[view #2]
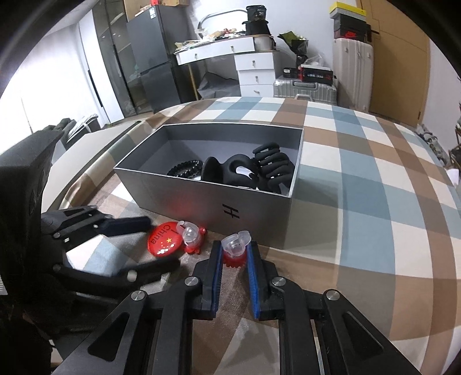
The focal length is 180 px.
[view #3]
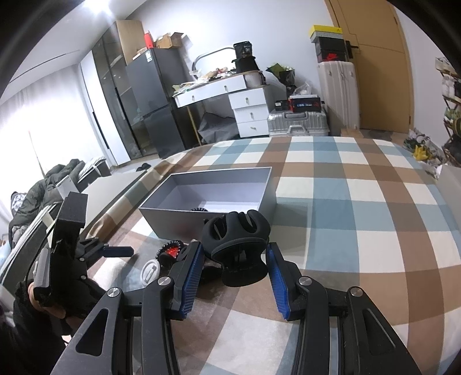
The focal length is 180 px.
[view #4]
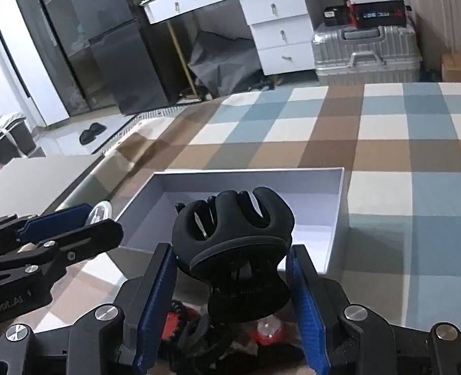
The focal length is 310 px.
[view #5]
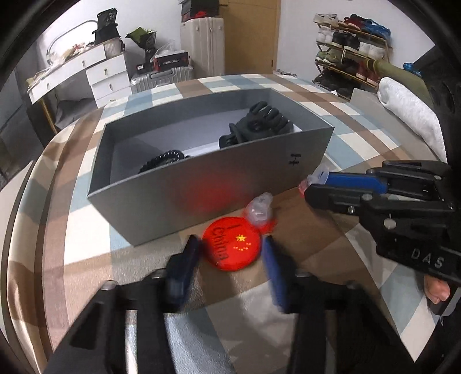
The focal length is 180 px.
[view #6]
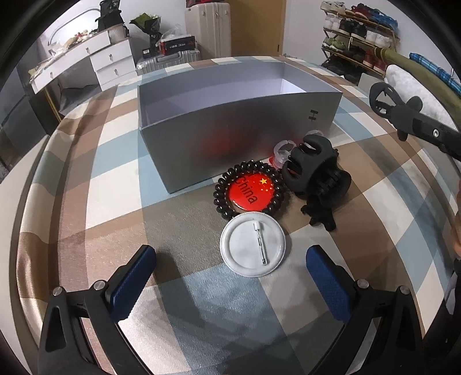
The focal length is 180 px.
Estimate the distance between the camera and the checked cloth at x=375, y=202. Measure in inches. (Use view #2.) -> about 6.3in
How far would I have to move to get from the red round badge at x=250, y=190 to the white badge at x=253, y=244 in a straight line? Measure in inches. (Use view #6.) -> about 1.6in
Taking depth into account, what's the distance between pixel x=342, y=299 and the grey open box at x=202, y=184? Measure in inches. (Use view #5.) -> about 3.9in
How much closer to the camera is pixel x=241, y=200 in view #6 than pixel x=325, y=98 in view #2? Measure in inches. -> 33.9in
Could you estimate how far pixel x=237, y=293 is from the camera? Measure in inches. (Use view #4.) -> about 4.2in
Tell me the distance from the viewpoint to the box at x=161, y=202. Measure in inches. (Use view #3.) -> about 11.2in
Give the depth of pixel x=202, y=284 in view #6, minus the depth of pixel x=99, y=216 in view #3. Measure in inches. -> -8.4in
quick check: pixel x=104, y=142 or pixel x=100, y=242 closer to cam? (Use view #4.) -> pixel x=100, y=242
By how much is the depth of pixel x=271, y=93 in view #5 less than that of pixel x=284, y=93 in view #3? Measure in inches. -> 56.5in
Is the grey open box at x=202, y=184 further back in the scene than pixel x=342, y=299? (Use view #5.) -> yes
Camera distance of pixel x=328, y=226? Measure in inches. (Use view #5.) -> about 5.4in
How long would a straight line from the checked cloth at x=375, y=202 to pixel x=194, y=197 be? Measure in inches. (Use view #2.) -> about 7.6in
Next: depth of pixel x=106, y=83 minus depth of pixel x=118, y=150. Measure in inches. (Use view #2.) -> about 56.3in
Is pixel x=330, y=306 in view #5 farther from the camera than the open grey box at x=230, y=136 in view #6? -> no
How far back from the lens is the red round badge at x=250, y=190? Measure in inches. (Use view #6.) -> about 5.2in
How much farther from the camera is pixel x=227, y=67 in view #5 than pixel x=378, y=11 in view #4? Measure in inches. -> 25.1in
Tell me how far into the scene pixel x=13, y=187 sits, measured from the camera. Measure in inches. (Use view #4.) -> about 19.2in
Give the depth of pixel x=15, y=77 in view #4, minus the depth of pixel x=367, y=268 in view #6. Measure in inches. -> 94.0in
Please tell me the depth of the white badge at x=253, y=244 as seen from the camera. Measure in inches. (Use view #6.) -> about 4.3in
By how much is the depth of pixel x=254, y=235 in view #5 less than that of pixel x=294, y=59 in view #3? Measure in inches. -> 46.9in
